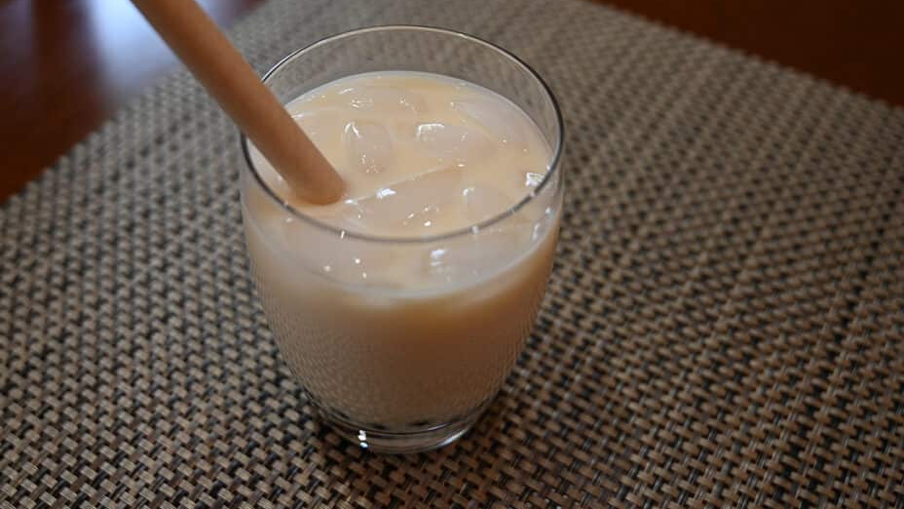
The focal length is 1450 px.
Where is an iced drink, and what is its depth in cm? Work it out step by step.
Pixel: (407, 248)
Endpoints: (362, 436), (437, 77)
Span in the image = √((437 - 362)² + (436 - 77)²) = 367 px
Physical span ≈ 10.0 cm
Depth = focal length · physical span / span in the image = 1450 · 10.0 / 367 = 39.5 cm
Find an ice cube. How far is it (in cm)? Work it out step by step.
Pixel: (409, 203)
Endpoints: (360, 222), (460, 179)
Span in the image = √((460 - 360)² + (222 - 179)²) = 109 px
Physical span ≈ 2.9 cm
Depth = focal length · physical span / span in the image = 1450 · 2.9 / 109 = 38.6 cm
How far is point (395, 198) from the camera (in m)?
0.392
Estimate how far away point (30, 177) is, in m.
0.515
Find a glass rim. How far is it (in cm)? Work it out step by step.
Pixel: (416, 237)
Endpoints: (243, 147), (563, 136)
Span in the image = √((563 - 243)² + (147 - 136)²) = 320 px
Physical span ≈ 8.2 cm
Depth = focal length · physical span / span in the image = 1450 · 8.2 / 320 = 37.2 cm
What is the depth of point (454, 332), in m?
0.387
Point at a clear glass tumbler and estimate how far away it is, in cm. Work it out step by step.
Pixel: (386, 319)
Endpoints: (389, 451), (428, 28)
Span in the image = √((428 - 389)² + (451 - 28)²) = 425 px
Physical span ≈ 11.5 cm
Depth = focal length · physical span / span in the image = 1450 · 11.5 / 425 = 39.2 cm
